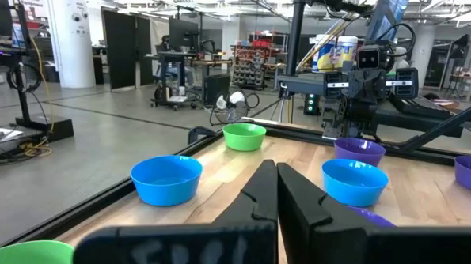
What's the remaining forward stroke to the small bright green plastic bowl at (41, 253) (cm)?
10.3 cm along the approach axis.
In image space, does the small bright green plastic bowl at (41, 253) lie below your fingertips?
Yes.
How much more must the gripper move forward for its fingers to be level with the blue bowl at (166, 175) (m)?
0.262 m along the approach axis.
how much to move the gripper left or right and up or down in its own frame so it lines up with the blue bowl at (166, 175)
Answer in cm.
You'd move 15.4 cm to the left and 15.7 cm down.
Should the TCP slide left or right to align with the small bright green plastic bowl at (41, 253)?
The answer is left.
